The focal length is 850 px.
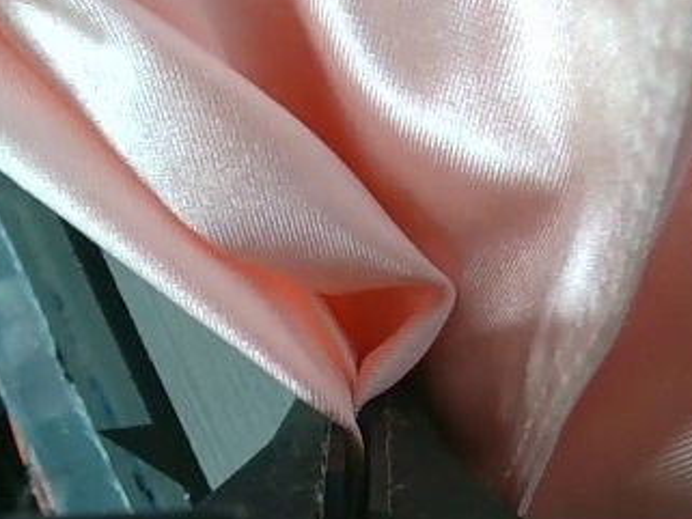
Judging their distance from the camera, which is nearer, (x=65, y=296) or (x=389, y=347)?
(x=389, y=347)

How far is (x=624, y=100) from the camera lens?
7.9cm

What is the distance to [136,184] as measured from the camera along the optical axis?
0.386ft

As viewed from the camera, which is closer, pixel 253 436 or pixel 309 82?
pixel 309 82

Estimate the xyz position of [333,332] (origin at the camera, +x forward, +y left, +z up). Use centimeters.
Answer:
(12.2, 0.2, -1.1)

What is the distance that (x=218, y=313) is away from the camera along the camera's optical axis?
11.7cm

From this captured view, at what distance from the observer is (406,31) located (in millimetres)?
97

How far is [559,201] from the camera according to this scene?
0.091 meters

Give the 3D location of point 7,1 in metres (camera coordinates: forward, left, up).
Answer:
(0.112, 0.044, 0.033)

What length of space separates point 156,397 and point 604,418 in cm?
24.6

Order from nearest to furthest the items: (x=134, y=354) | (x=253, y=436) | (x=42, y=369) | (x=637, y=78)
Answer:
(x=637, y=78)
(x=253, y=436)
(x=134, y=354)
(x=42, y=369)

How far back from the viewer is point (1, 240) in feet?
1.508

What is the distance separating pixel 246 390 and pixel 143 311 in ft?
0.241

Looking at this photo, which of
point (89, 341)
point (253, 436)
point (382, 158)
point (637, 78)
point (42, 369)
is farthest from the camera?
point (42, 369)

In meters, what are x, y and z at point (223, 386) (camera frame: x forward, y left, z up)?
(0.239, 0.034, -0.036)

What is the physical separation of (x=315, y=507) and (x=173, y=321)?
0.180m

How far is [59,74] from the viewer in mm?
113

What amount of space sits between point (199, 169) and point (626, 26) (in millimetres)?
55

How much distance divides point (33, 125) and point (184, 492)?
0.783 ft

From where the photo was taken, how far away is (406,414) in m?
0.118

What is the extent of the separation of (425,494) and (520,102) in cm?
4.3

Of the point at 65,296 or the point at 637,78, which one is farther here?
the point at 65,296

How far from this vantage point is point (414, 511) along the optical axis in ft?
0.273
